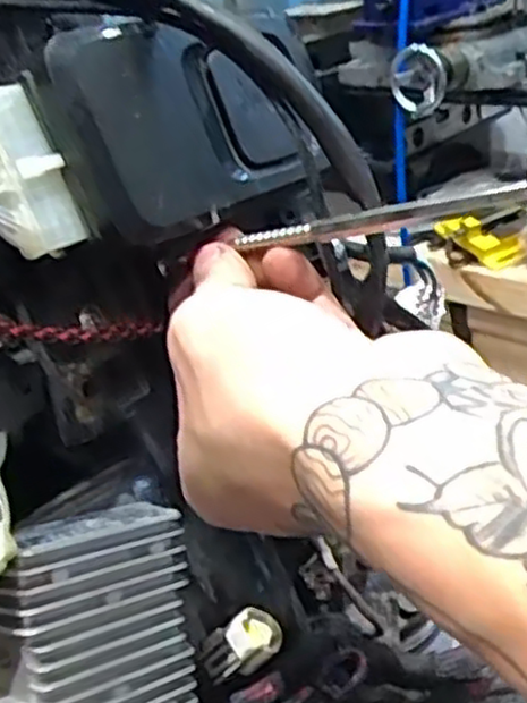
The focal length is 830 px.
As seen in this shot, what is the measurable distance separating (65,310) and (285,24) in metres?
1.19

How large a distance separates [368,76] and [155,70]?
3.796 ft

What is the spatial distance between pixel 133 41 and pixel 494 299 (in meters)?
1.04

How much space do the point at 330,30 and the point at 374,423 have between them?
1.32m

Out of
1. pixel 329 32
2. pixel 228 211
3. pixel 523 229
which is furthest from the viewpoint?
pixel 329 32

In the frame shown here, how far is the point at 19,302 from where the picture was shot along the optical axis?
289 mm

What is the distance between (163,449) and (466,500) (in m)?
0.19

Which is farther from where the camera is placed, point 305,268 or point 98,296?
point 98,296

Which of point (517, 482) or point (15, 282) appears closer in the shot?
point (517, 482)

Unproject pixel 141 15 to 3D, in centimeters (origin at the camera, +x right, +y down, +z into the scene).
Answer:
(-3.7, -10.3, 26.3)

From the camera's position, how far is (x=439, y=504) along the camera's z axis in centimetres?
15.1

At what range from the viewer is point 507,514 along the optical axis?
145 mm

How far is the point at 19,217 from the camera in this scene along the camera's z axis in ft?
0.81

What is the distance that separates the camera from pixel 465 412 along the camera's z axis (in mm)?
165

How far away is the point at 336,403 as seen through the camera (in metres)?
0.18

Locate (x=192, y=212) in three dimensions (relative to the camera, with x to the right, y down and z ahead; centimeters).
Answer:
(-2.2, -4.4, 26.8)

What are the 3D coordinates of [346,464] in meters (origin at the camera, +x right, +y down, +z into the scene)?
(0.016, 0.022, 0.164)

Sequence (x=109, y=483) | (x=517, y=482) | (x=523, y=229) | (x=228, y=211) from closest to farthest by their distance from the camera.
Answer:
(x=517, y=482) < (x=228, y=211) < (x=109, y=483) < (x=523, y=229)

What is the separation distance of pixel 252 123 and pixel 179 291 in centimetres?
6.4

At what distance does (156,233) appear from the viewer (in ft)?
0.86

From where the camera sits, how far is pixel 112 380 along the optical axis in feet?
1.01

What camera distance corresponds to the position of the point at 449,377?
178 millimetres

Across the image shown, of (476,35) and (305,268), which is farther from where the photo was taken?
(476,35)
